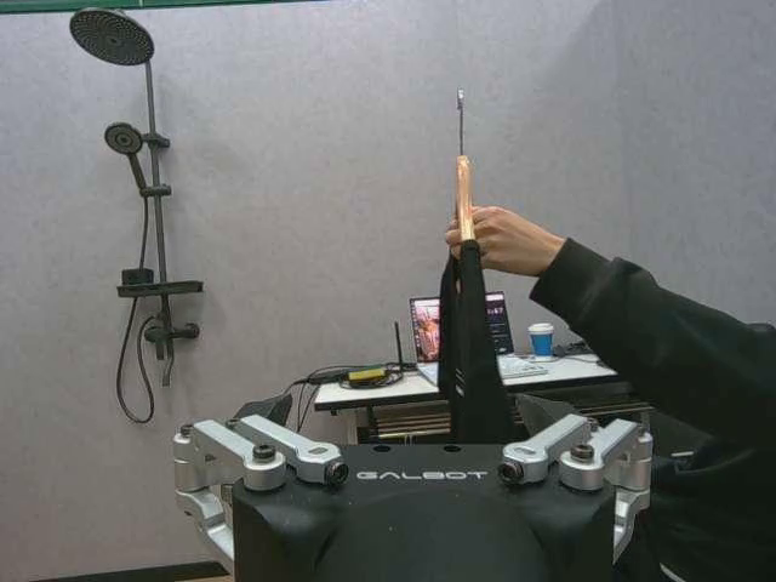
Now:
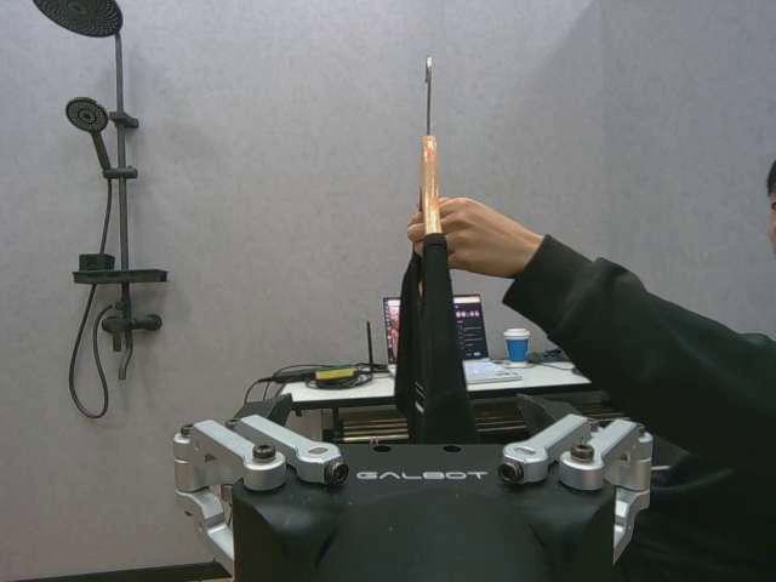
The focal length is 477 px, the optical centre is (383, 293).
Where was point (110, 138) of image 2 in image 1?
[145, 159]
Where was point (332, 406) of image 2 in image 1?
[365, 405]
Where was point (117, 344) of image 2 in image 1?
[159, 353]
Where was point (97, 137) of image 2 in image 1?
[133, 159]
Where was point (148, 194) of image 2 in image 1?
[182, 209]
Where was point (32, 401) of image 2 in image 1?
[84, 409]
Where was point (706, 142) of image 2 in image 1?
[722, 133]
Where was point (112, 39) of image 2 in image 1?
[142, 66]
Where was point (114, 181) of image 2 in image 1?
[150, 198]
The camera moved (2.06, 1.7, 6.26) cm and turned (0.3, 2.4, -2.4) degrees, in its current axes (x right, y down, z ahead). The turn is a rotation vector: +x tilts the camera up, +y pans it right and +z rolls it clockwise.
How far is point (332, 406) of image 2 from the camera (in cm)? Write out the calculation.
In image 1: (365, 405)
Lens distortion: small
Corrected for the turn = (365, 405) rotated by (-0.3, -2.4, 2.4) degrees = (340, 407)
Shift in x = 340 - 332 = 8 px, too small to triangulate
Depth ≈ 125.0 cm
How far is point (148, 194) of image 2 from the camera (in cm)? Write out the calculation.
In image 1: (182, 209)
Lens distortion: small
Corrected for the turn = (182, 209) rotated by (-0.3, -2.4, 2.4) degrees = (162, 201)
Shift in x = 162 - 148 = 14 px
Pixels from centre = 162 - 383 = -221 px
Depth = (focal length · move right - pixels from centre · move ahead) / shift = (477 · 2.06 - (-221) · 6.26) / 14 = (982.62 - (-1383.46)) / 14 = 2366.08 / 14 = 169.0 cm
